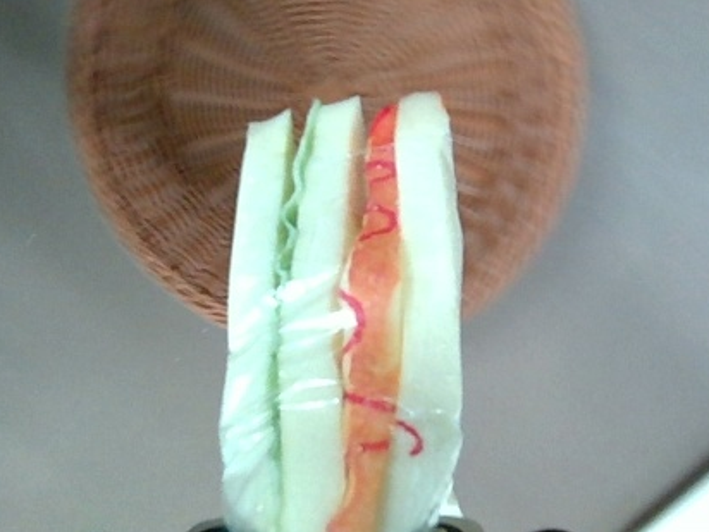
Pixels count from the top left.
Tell me the distance from the viewpoint to the sandwich at column 341, row 355. No need to be exact.

Somewhere near 12 cm.

How far back from the lens is the spot at column 656, row 508? No need to be exact.

Its depth is about 45 cm.

Would the spot at column 363, row 345 be farther from the viewpoint than the spot at column 67, row 197? Answer yes or no.

no

How far are the sandwich at column 341, row 355 and the spot at column 489, row 400 from each other? No need to be exact.

36 cm

please estimate depth for the spot at column 184, row 9
No need to be exact.

About 41 cm from the camera.

Could you work out the distance between the spot at column 484, row 121 and the spot at column 363, row 345? No need to be exact.

The distance is about 30 cm.

How far from the camera would you say the spot at column 591, row 229 is? No need to be exact.

It's 41 cm away.

